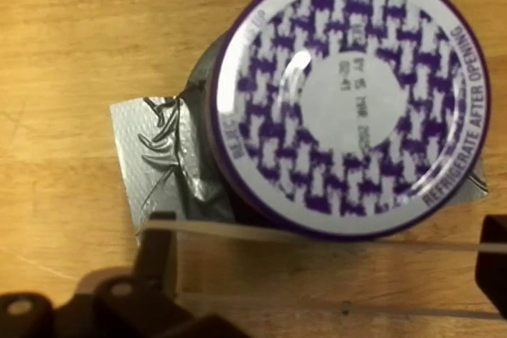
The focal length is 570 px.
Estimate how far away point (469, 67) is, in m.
0.131
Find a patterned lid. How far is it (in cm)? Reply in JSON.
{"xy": [348, 100], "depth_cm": 13.3}
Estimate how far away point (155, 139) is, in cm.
26.8
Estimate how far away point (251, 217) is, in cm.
26.0
